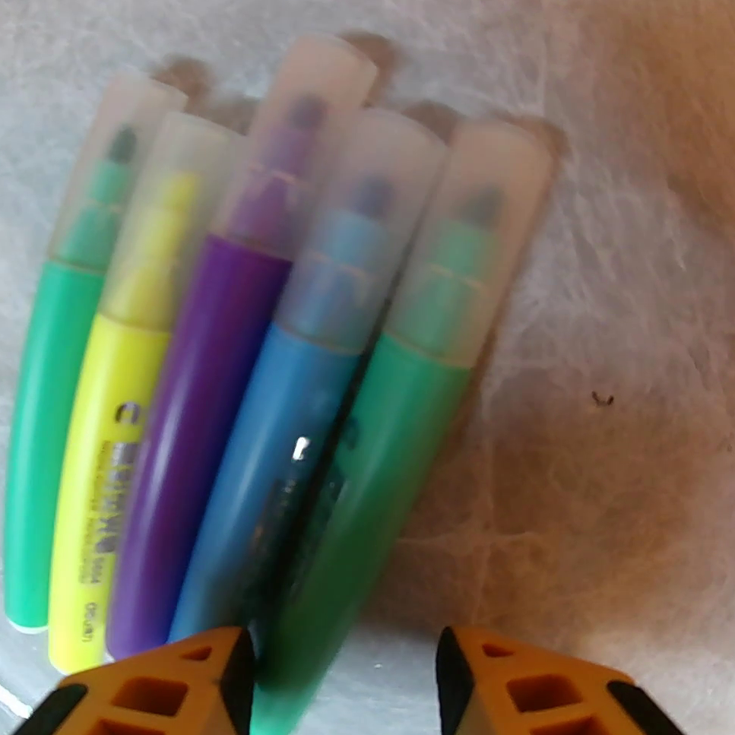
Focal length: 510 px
Let's figure out how wide the translucent whitish tube cap at column 369, row 207 is. around 0.015 m
Please compute the straight-line distance between the green plastic felt-tip pen at column 488, row 201 and the teal-green pen at column 133, row 107. around 0.067 m
Estimate the camera's range to the green plastic felt-tip pen at column 488, row 201. around 0.074 m
